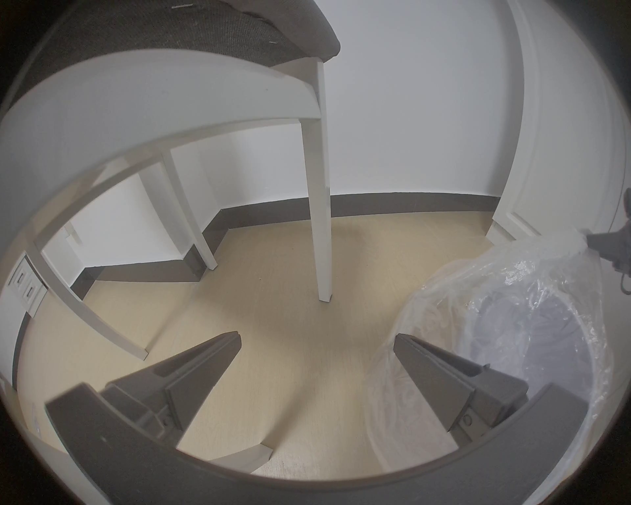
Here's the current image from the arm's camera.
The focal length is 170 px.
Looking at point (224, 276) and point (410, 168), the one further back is point (410, 168).
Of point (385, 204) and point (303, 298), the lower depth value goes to point (303, 298).
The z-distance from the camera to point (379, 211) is 26 inches.
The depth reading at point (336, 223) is 25 inches.
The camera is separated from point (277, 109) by 3 inches.
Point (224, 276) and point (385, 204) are 25 inches apart.
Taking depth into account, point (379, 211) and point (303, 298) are 19 inches apart.
